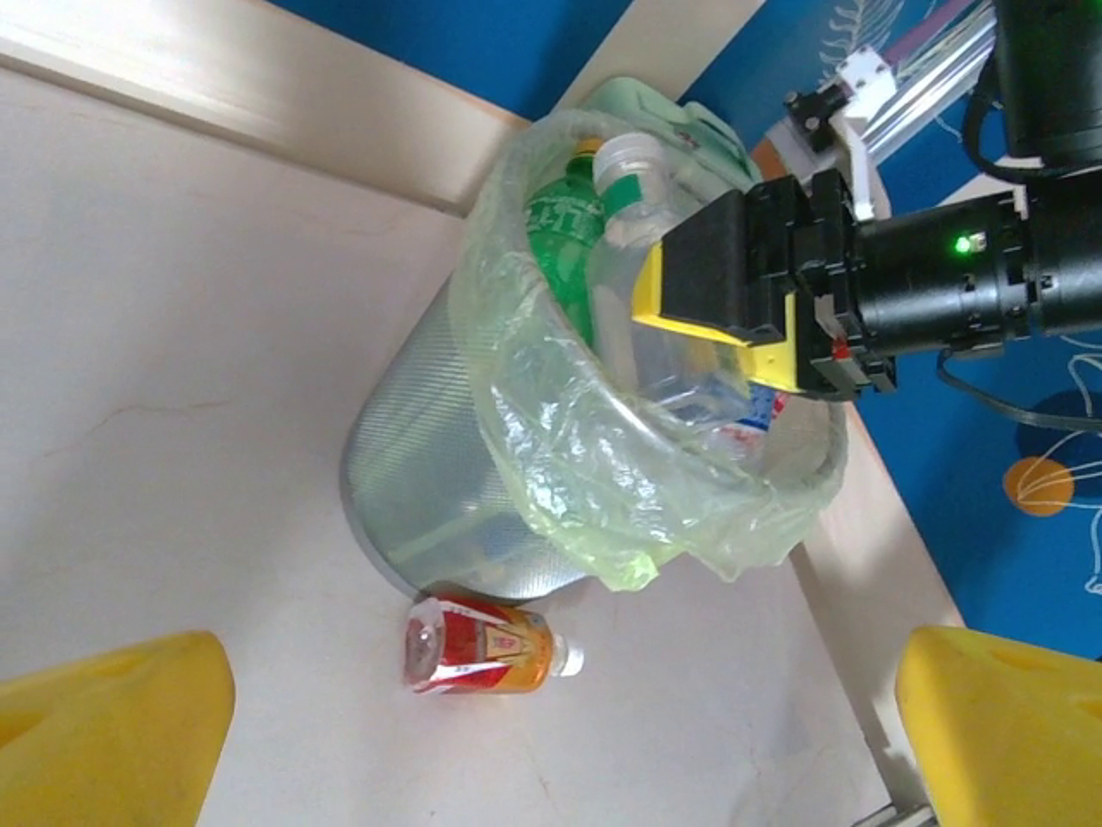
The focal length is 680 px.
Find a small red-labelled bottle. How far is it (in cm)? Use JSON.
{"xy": [482, 646], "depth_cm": 44.9}
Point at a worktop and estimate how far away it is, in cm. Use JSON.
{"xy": [173, 431], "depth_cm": 46.0}
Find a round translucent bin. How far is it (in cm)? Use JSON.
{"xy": [414, 483], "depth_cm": 43.7}
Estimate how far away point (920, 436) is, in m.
0.79
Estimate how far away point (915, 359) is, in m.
0.81
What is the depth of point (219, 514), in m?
0.45
